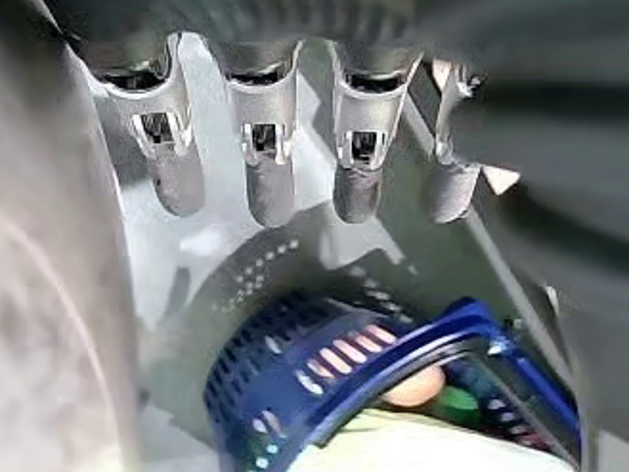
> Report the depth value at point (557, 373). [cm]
Roughly 50.9 cm.
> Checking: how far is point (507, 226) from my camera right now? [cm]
Roughly 6.7 cm.
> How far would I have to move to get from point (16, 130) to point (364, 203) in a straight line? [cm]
Roughly 10.5 cm.
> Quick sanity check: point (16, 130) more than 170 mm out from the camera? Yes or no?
No.
